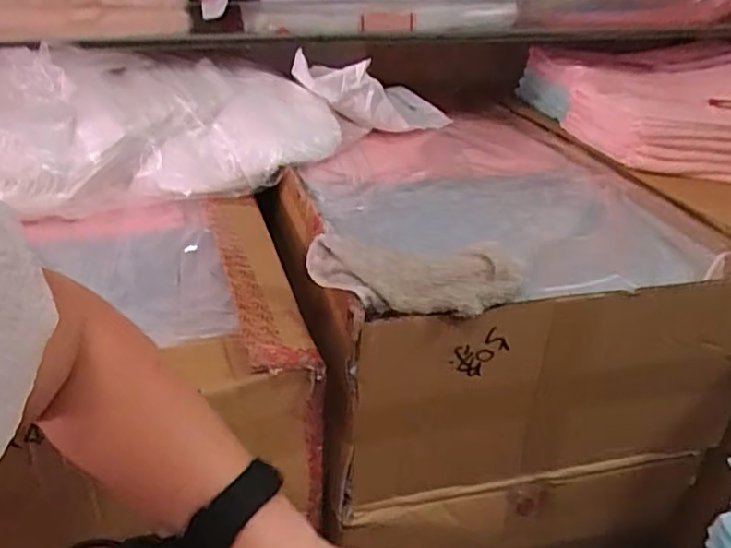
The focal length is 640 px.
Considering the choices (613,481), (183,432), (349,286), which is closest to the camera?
(183,432)

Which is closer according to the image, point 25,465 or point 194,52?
point 25,465

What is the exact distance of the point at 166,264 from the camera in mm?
687

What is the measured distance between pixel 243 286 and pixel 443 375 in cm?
19.5

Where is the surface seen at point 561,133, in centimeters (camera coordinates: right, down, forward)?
(27.1, -19.5, 91.1)

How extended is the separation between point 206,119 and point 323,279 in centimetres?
33.5

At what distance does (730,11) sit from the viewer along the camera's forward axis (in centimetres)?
92.9

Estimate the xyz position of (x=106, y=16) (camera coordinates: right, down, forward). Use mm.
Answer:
(-304, -303, 736)

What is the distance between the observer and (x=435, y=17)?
87.7 centimetres

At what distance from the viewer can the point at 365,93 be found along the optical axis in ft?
2.612

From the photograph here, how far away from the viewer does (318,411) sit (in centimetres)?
51.2

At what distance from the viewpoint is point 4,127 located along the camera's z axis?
0.690 meters

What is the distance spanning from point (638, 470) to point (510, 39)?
1.994 ft

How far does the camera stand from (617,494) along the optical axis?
2.123 feet

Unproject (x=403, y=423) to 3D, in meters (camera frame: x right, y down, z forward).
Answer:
(0.032, 0.125, 0.539)

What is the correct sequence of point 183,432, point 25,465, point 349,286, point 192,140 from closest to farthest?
point 183,432 < point 25,465 < point 349,286 < point 192,140

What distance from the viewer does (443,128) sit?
88.2 cm

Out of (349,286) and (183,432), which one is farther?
(349,286)

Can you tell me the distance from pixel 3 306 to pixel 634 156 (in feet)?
2.432

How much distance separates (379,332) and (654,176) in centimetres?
51.7

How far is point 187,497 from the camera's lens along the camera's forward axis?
360mm

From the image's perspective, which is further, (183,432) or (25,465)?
(25,465)

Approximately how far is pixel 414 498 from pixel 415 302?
0.198 metres
